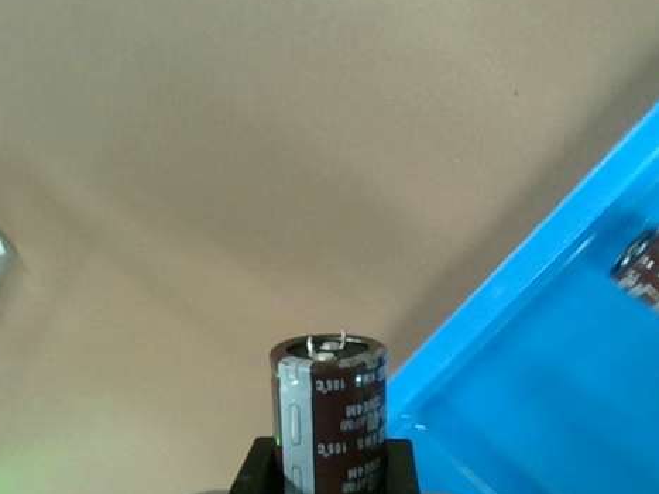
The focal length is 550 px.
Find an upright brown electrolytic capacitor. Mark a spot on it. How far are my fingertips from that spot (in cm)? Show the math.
Where the fingertips would meet: pixel (331, 488), depth ≈ 16.4 cm
Upright brown electrolytic capacitor: pixel (330, 431), depth ≈ 13.0 cm
Ahead = object depth − fingertip depth = 13.0 − 16.4 = -3.4 cm
Right of the fingertips ≈ 0.2 cm
Down from the fingertips ≈ -2.7 cm
Total distance = √(ahead² + right² + down²) = √((-3.4)² + 0.2² + (-2.7)²) = 4.3 cm
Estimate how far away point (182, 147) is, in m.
0.303
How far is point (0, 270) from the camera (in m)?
0.368
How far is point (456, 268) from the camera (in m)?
0.270
